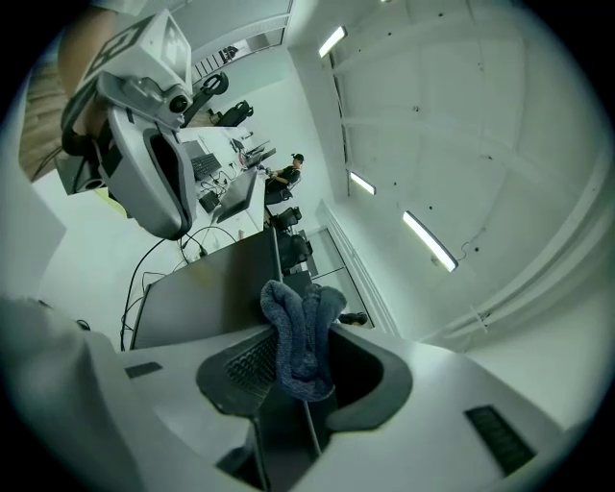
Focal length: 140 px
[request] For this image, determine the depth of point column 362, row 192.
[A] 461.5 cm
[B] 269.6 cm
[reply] A
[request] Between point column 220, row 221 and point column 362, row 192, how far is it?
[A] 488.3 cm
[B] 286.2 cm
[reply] A
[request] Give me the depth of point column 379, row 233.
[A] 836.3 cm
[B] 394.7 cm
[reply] B
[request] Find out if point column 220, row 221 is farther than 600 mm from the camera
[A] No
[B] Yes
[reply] B
